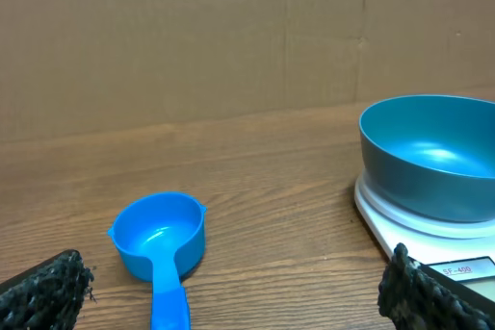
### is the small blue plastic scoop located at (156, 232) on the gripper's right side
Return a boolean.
False

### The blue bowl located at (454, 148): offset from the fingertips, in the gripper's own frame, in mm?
244 millimetres to the right, 74 millimetres down, 252 millimetres forward

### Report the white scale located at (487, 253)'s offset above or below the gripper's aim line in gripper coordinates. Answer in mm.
117 millimetres down

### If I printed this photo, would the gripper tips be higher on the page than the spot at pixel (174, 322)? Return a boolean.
True

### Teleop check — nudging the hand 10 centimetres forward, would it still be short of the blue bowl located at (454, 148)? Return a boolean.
True

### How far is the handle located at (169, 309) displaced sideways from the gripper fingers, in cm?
4.8 centimetres to the left

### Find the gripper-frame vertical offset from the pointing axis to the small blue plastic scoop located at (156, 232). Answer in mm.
144 millimetres down

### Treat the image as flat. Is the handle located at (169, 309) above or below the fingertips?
Below

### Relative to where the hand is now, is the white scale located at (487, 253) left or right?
Right

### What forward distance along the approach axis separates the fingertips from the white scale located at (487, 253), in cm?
13.1 centimetres

